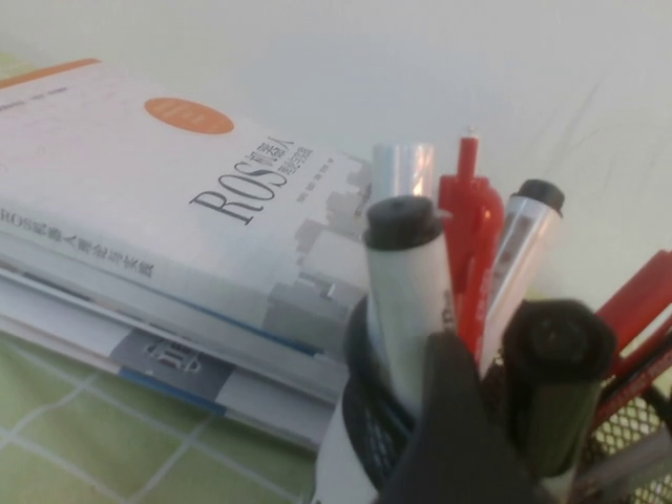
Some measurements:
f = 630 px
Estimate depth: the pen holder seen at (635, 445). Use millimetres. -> Roughly 155 mm.
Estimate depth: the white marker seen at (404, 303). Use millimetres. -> Roughly 124 mm.
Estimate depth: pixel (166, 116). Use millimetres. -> Roughly 356 mm.
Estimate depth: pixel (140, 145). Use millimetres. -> Roughly 311 mm.
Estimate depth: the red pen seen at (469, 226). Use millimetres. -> Roughly 146 mm.
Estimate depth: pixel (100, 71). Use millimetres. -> Roughly 383 mm.
